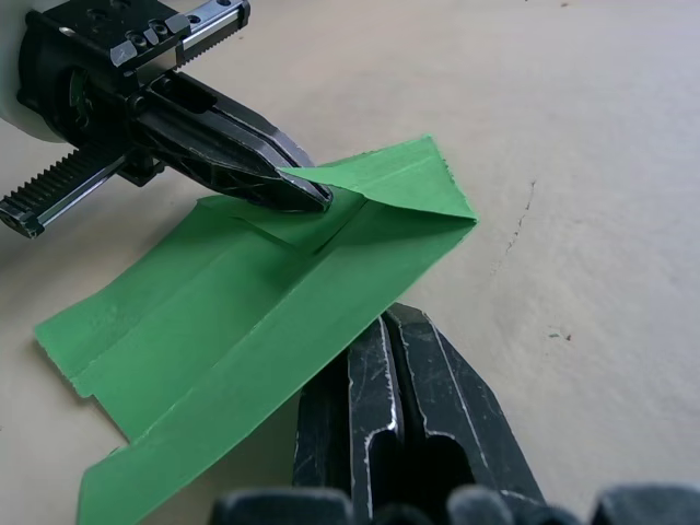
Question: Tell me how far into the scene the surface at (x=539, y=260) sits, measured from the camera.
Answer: ~119 millimetres.

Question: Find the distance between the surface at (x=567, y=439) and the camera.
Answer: ~87 millimetres.

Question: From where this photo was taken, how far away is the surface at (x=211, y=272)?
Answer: ~147 millimetres.

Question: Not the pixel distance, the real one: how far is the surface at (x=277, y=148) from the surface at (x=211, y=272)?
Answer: ~48 millimetres.

